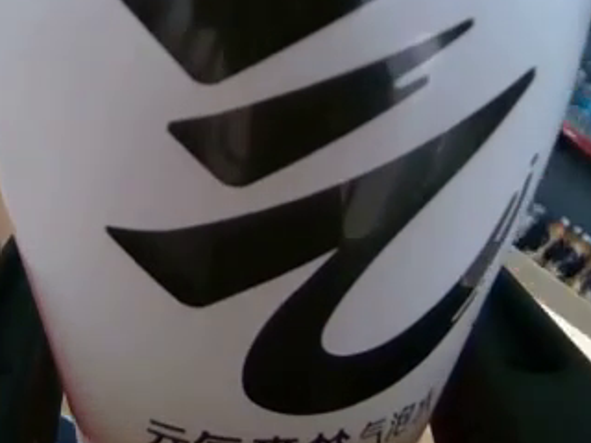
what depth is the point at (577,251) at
It's roughly 196.3 centimetres from the lens.
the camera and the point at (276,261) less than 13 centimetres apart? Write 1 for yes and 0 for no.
1
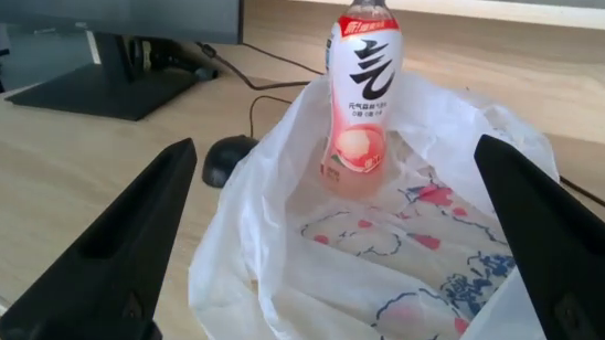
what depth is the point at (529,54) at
It's roughly 46.8 centimetres from the lens.
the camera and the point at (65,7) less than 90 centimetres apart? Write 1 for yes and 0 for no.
1
